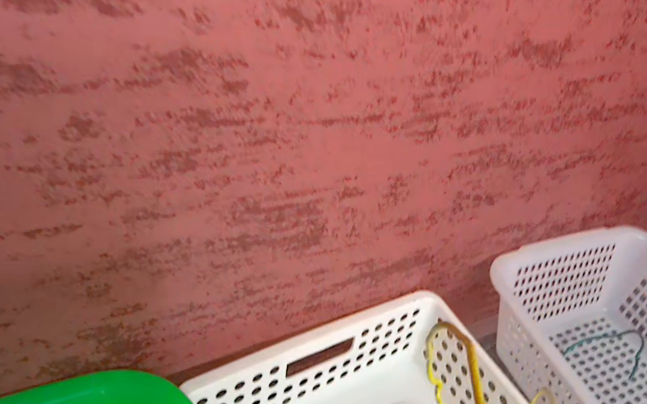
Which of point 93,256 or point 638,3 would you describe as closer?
point 93,256

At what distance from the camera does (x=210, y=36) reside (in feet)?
0.876

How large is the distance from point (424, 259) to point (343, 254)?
9.7 cm

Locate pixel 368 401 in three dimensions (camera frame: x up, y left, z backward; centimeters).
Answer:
(-17.6, -4.5, -49.2)

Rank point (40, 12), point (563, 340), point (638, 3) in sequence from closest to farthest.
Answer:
point (40, 12) → point (638, 3) → point (563, 340)

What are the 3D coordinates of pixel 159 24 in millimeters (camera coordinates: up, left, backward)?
(77, 74, -254)

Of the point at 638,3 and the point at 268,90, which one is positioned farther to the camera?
the point at 638,3

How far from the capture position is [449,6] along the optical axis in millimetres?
316

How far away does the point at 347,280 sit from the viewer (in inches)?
17.53

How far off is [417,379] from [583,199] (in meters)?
0.264

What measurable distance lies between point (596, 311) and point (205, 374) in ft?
1.584

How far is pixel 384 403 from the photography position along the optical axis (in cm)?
49.3

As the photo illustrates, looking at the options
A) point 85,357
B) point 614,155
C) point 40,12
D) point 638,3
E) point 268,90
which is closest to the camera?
point 40,12

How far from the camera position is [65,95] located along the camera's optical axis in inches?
10.14

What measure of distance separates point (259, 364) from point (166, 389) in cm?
7.2

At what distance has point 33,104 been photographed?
0.254 meters

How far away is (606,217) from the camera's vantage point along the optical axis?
0.619 m

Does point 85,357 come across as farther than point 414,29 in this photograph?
Yes

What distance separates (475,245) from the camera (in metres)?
0.505

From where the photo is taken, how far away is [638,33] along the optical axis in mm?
419

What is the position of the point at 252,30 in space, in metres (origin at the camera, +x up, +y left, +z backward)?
(0.082, 0.034, -0.273)

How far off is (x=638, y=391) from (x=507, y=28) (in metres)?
0.431

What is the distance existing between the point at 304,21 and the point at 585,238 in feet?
1.458
